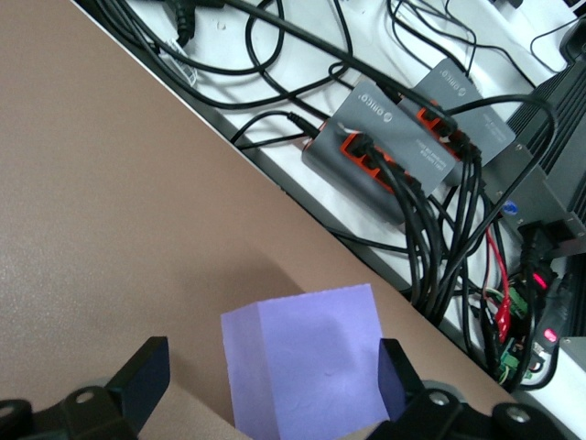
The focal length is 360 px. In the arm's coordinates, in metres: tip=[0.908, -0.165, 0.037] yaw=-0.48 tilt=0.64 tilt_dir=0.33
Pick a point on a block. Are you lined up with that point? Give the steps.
Block: pixel (311, 358)
Where the gripper would land, going straight down: (273, 358)
Offset right in the image ≈ 0.008 m
Offset up in the image ≈ 0.000 m
Image right, in the arm's axes = (cos(yaw), sin(yaw)) = (cos(-0.48), sin(-0.48)) = (0.887, -0.462)
Image up, in the arm's axes = (-sin(yaw), cos(yaw)) = (0.462, 0.887)
Move = offset right × image right + offset up × image up = 0.008 × (0.887, -0.462) + 0.000 × (0.462, 0.887) = (0.007, -0.004) m
New position = tip + move = (0.908, -0.165) + (0.007, -0.004) = (0.915, -0.169) m
Length of the move = √(0.007² + (-0.004)²) = 0.008 m
Lined up (within 0.02 m)? 0.008 < 0.02, so yes
